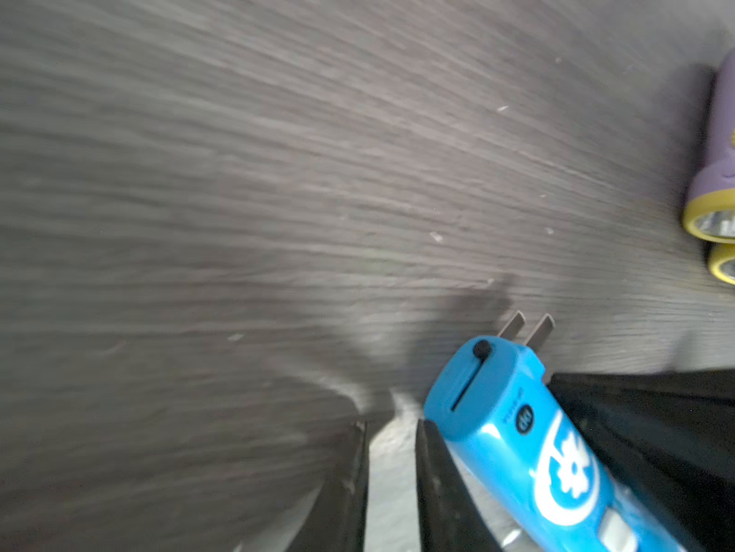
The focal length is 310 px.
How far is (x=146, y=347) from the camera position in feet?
0.243

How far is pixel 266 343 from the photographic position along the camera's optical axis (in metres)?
0.085

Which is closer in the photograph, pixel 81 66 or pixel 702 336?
pixel 81 66

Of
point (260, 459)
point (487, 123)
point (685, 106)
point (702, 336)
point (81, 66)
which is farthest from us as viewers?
point (702, 336)

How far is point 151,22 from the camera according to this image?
0.070 metres

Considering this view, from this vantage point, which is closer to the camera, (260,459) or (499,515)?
(260,459)

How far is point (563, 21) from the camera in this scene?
125mm

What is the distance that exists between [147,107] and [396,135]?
0.064 m

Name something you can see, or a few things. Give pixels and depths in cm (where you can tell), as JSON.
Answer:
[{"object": "blue flashlight", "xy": [535, 454], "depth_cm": 8.1}, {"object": "plug", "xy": [540, 332]}]

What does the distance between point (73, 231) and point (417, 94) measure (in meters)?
0.095

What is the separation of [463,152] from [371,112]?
0.037 meters

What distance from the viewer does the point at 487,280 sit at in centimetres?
11.6

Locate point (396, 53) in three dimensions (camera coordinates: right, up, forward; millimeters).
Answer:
(9, 66, 94)

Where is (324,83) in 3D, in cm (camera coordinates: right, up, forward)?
(-1.2, 5.1, 8.6)

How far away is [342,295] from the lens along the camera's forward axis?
0.092 metres

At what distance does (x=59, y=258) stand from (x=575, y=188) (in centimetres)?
17.6

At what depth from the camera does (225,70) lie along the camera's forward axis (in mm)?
76

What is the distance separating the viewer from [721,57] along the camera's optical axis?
0.196m
